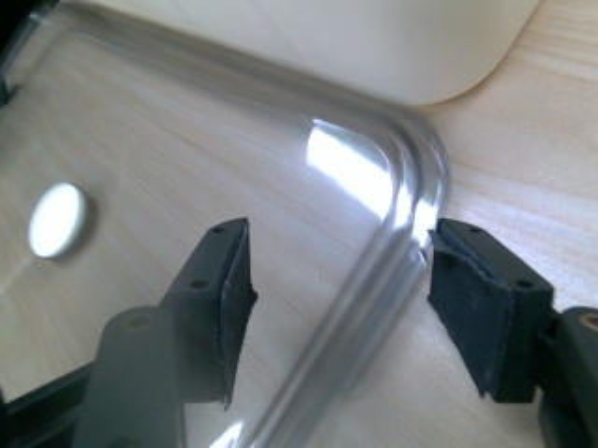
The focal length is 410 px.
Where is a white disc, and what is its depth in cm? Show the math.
Location: (60, 210)
Edge pixels: (39, 256), (74, 186)
Size in pixels = √((74 − 39)² + (256 − 186)²) = 78 px
Physical size ≈ 3.6 cm
Depth = focal length × physical size / size in pixels = 410 × 3.6 / 78 = 18.9 cm
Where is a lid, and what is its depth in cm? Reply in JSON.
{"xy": [195, 137], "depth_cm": 17.2}
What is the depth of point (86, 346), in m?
0.16
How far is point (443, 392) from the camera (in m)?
0.10
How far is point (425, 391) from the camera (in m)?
0.10
